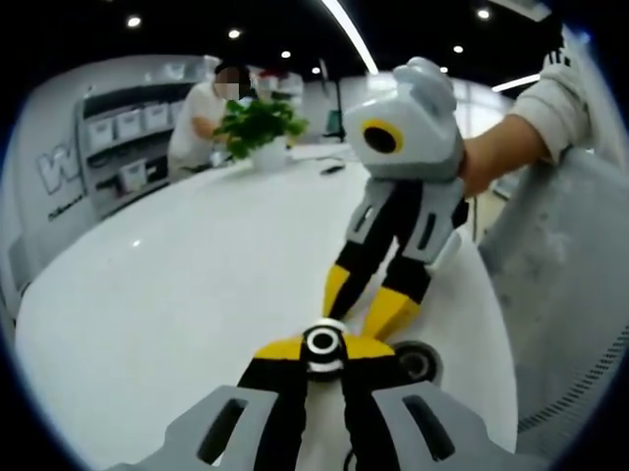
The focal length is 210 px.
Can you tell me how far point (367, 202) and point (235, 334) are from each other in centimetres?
15.3

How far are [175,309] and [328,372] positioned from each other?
164 millimetres

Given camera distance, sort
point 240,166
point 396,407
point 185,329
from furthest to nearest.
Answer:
point 240,166 → point 185,329 → point 396,407

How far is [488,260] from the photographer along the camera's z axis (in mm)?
209

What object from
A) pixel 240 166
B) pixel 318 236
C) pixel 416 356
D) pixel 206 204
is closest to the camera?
pixel 416 356

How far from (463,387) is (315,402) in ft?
0.329

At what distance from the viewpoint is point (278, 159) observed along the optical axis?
743 mm

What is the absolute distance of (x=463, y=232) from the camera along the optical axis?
0.873 feet

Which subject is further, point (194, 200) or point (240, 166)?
point (240, 166)

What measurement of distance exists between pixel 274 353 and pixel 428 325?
0.410 ft

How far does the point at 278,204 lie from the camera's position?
0.403 meters

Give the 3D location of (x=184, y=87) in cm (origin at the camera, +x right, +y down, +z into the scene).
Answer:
(-152.8, -174.3, 150.5)

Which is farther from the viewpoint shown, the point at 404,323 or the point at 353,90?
the point at 353,90

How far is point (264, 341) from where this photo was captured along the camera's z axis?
143mm

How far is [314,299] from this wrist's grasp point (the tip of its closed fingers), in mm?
66

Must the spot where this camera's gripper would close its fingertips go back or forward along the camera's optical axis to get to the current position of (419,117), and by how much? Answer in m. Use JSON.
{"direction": "back", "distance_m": 0.021}

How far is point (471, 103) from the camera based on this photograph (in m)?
3.050

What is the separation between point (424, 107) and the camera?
0.313 feet

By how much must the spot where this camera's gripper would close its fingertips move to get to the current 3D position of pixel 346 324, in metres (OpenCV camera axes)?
(0.018, 0.007, 0.040)

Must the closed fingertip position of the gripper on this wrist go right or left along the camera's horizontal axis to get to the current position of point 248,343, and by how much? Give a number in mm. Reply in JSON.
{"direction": "left", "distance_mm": 58}

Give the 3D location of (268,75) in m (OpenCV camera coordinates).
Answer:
(-0.966, -3.201, 2.993)

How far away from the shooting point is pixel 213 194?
21.03 inches

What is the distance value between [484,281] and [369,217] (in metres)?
0.155

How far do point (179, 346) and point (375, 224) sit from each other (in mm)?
192

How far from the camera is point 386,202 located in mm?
154

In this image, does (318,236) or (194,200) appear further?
(194,200)

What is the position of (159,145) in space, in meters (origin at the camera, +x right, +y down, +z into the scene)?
(-1.999, -1.201, 1.849)
